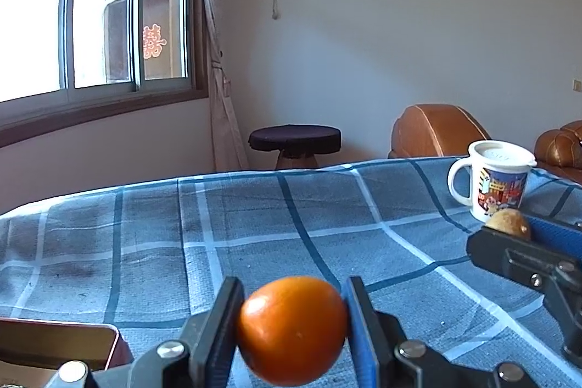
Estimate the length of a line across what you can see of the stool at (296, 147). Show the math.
Real size ~ 56.7 cm
Edges: (251, 147), (340, 147)
Size in the image = 340 - 251 = 89 px
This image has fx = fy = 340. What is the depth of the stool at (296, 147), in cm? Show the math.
Distance from the camera = focal length * real size / size in the image = 340 * 56.7 / 89 = 216.6 cm
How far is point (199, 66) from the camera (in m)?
2.180
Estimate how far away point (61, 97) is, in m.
1.119
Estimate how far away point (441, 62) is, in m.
2.142
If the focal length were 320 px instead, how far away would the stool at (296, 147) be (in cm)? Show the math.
Distance from the camera = focal length * real size / size in the image = 320 * 56.7 / 89 = 203.9 cm
